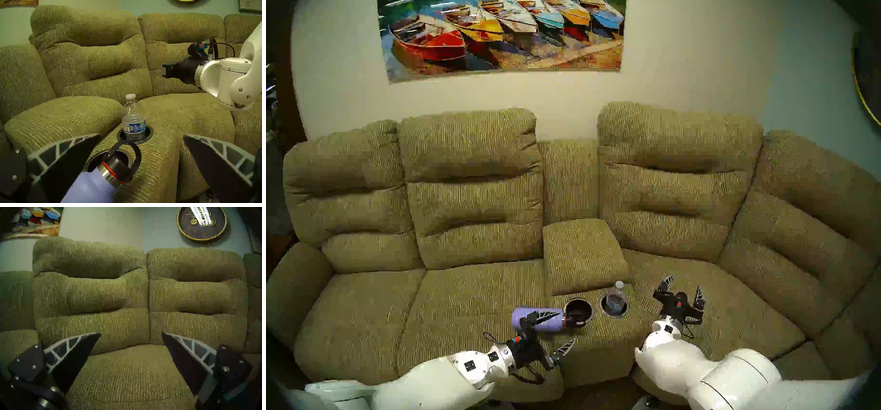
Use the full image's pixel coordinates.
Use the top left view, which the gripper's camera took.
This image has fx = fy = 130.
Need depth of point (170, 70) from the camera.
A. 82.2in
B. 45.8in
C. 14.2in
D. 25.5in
C
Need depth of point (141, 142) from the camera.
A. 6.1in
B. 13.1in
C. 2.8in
B
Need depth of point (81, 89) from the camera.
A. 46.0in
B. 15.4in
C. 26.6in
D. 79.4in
C
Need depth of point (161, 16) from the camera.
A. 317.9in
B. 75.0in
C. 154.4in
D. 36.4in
D
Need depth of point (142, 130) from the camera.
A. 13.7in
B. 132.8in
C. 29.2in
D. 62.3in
A
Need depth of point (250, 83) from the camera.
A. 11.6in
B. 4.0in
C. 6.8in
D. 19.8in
C
